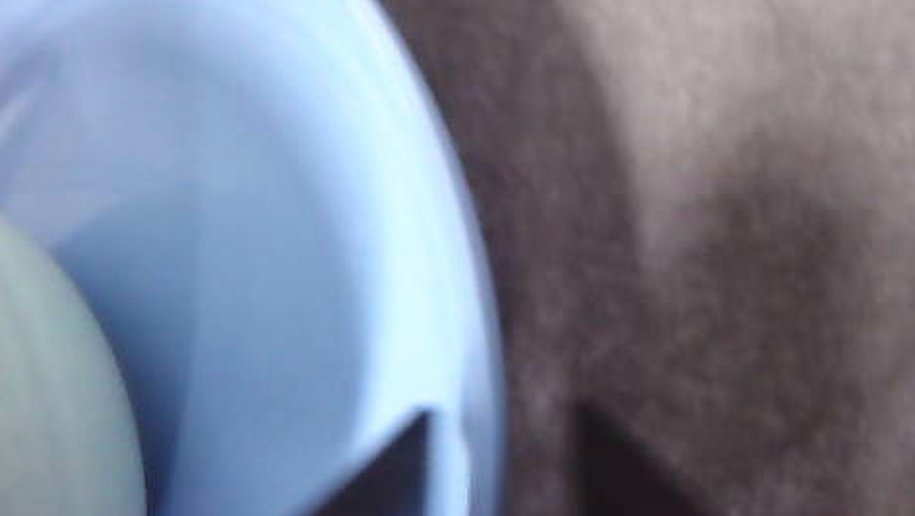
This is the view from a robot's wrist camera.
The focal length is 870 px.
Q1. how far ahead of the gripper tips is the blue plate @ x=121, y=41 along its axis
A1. Approx. 2.6 in.

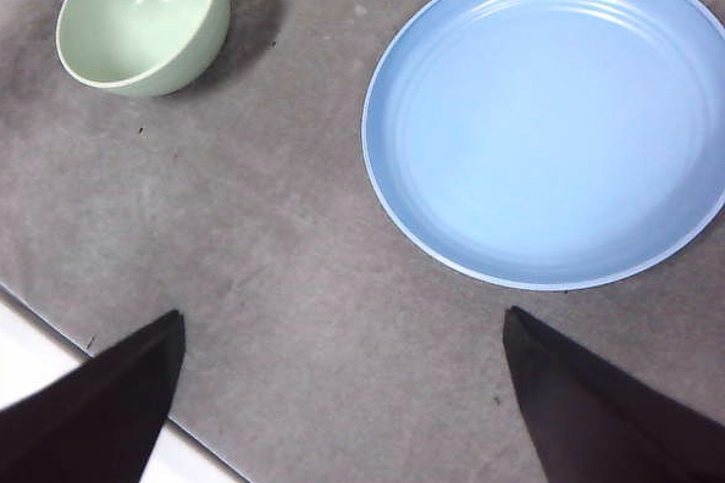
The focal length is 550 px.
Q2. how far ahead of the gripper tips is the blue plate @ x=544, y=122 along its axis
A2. Approx. 8.4 in.

